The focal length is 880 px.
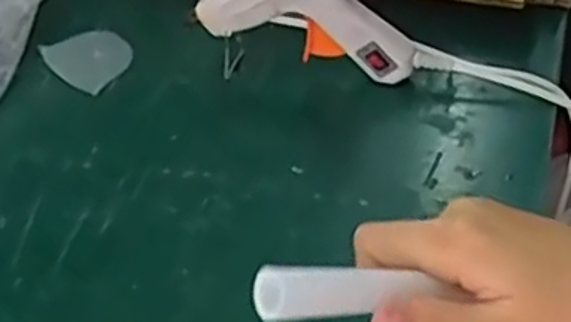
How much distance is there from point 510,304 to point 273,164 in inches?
10.27

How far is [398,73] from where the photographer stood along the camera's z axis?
0.586 metres

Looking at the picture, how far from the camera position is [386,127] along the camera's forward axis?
57.2 centimetres

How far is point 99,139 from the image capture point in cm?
60.0

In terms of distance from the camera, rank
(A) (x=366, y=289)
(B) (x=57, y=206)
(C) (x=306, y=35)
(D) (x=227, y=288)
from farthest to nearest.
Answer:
(C) (x=306, y=35)
(B) (x=57, y=206)
(D) (x=227, y=288)
(A) (x=366, y=289)

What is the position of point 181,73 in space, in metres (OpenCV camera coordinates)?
(-0.075, -0.063, 0.647)

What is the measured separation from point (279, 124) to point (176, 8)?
0.166m

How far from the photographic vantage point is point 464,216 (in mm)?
326

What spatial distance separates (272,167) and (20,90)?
21.6 cm

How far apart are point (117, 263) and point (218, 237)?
0.196ft

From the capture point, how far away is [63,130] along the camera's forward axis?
0.615 metres

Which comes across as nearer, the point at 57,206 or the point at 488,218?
the point at 488,218

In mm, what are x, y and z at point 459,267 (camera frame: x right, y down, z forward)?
(64, 39, 319)

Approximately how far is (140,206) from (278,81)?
13.7cm

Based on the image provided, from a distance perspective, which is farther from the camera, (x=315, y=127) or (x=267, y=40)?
(x=267, y=40)

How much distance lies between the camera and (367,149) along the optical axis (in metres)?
0.556

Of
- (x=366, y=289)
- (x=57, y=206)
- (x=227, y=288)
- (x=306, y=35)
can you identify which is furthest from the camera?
(x=306, y=35)

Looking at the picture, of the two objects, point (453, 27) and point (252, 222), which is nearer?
point (252, 222)

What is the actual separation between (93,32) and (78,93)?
0.214ft

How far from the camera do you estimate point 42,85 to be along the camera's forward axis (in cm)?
65.3

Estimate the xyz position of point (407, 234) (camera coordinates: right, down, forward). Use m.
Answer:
(0.046, 0.028, 0.328)

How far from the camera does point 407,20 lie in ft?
2.147

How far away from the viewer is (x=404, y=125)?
1.875 ft
